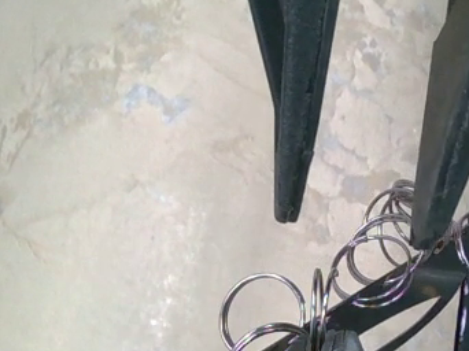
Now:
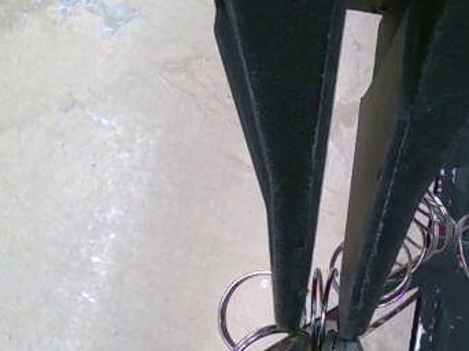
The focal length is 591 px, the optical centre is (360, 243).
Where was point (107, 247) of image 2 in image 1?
[164, 311]
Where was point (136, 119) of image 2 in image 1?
[190, 195]
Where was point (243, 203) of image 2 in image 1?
[287, 266]
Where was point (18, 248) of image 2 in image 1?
[86, 315]
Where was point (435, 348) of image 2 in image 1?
out of view
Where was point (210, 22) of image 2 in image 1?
[255, 106]
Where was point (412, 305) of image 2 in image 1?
out of view
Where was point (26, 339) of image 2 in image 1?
out of view
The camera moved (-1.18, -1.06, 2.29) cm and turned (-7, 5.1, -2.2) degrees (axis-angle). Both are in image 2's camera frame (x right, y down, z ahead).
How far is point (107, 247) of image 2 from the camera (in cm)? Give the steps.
Same point in image 1: (164, 311)
Lens distortion: small
Corrected for the turn = (164, 311) rotated by (7, -5.1, 2.2) degrees = (104, 231)
Shift in y = 231 - 247 = -16 px
Pixels from centre = 231 - 243 = -12 px
Depth = (focal length * move down - pixels from centre * move ahead) / shift = (591 * (-1.06) - (-12) * 2.29) / (-16) = (-626.46 - (-27.48)) / (-16) = -598.98 / (-16) = 37.4 cm
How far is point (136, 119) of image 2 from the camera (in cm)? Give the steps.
Same point in image 1: (190, 195)
Lens distortion: small
Corrected for the turn = (190, 195) rotated by (7, -5.1, 2.2) degrees = (131, 111)
Shift in y = 111 - 119 = -8 px, too small to triangulate
Depth ~ 40.1 cm
